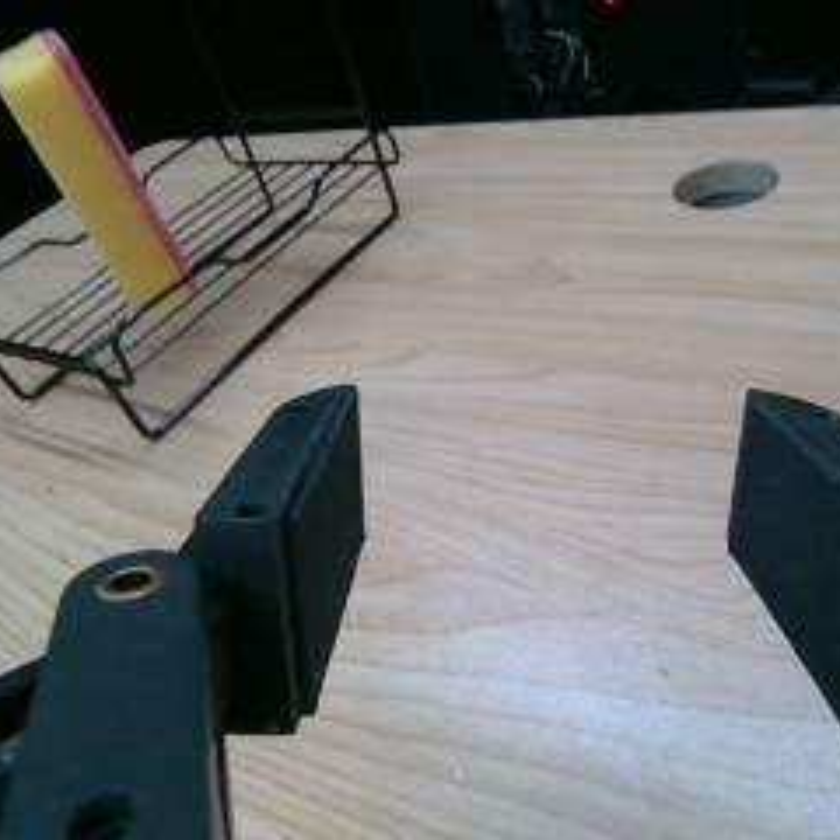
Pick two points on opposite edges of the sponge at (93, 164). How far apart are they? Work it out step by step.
Actual size ~ 2.9 cm
Edges: (60, 185), (123, 147)
Apparent size = sqrt((123 - 60)**2 + (185 - 147)**2) = 74 px
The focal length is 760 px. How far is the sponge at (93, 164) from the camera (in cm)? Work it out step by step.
Depth = focal length * actual size / apparent size = 760 * 2.9 / 74 = 29.8 cm
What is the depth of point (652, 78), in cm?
179.6
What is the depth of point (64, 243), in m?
0.546
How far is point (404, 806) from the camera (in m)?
0.186
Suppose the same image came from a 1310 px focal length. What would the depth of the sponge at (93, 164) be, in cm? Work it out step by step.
Depth = focal length * actual size / apparent size = 1310 * 2.9 / 74 = 51.3 cm
